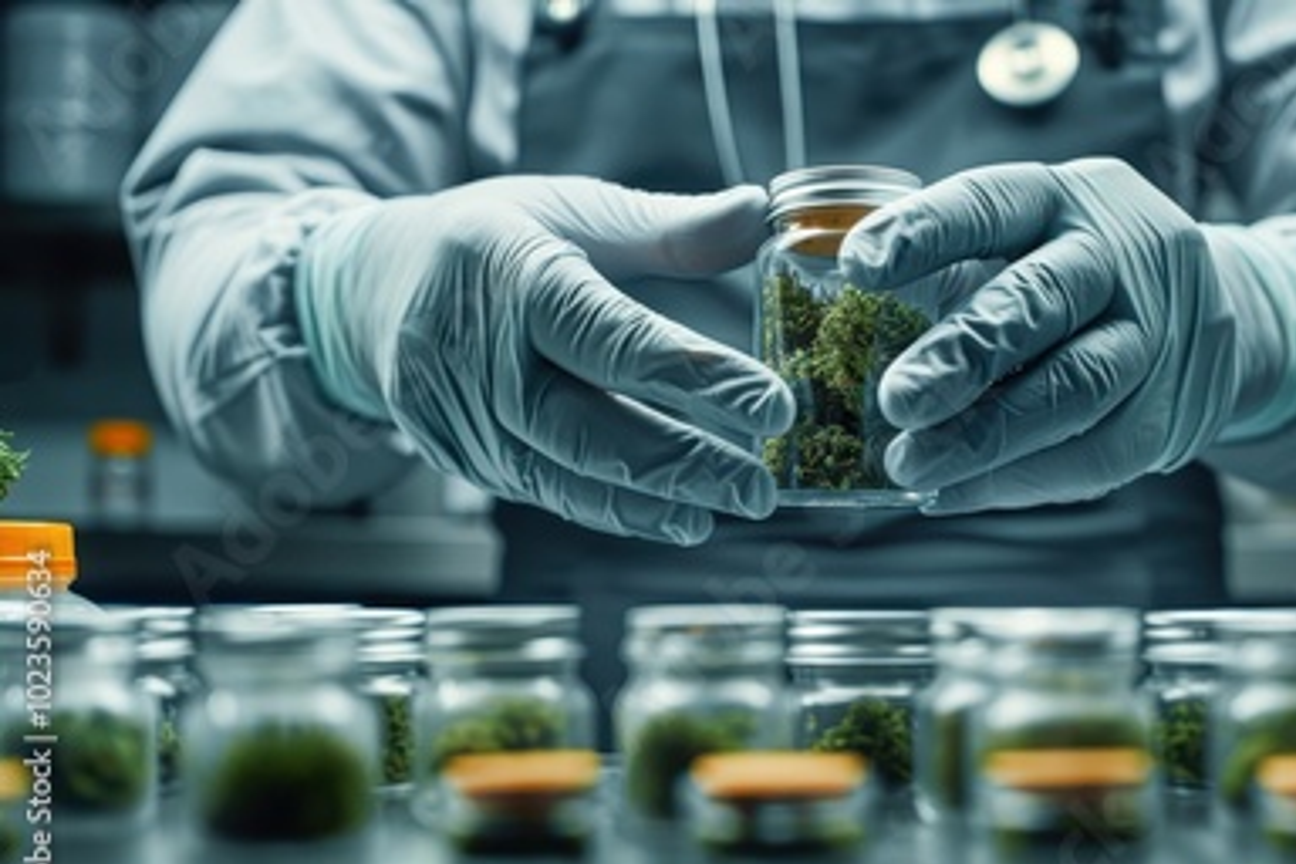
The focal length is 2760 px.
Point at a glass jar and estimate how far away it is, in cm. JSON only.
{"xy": [831, 339], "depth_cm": 98.0}
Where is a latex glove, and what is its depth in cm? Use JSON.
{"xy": [548, 345], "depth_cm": 99.5}
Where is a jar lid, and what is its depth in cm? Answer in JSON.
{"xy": [707, 632], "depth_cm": 83.4}
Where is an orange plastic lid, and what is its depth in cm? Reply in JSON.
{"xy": [777, 774], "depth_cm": 78.5}
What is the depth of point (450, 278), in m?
1.021
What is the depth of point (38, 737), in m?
0.819
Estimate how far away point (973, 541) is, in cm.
127.4
